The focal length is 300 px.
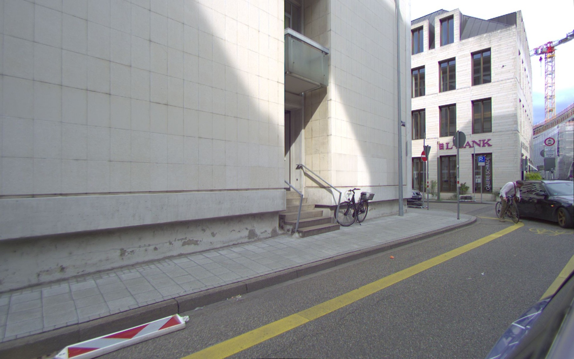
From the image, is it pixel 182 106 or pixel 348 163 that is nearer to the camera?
pixel 182 106

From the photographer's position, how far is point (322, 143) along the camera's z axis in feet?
29.6

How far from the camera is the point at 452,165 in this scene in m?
29.1

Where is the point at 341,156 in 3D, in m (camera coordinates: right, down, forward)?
(1.81, -0.57, 9.14)

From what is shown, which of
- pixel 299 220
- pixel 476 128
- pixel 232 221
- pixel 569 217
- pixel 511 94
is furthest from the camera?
pixel 476 128

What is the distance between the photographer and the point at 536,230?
8.57 meters

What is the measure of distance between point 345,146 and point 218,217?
15.9 ft

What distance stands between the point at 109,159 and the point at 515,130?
2585 cm

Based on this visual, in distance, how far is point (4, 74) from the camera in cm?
379

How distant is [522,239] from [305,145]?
20.1ft

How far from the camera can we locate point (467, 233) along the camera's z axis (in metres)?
8.40

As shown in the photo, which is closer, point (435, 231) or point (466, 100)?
point (435, 231)

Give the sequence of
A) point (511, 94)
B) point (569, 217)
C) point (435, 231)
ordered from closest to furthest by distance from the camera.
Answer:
point (435, 231), point (569, 217), point (511, 94)

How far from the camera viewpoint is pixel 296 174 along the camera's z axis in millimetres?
9721

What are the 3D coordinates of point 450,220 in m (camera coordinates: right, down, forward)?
(5.83, 1.50, 10.32)

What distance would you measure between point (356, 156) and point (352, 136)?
2.23ft

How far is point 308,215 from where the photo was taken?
8.24 meters

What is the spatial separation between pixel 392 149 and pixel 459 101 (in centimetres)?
1656

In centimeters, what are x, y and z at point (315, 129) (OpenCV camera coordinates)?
(100, -139, 923)

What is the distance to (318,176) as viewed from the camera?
9079 mm

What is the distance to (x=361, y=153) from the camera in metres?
9.95

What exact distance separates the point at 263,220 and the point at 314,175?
2878 millimetres
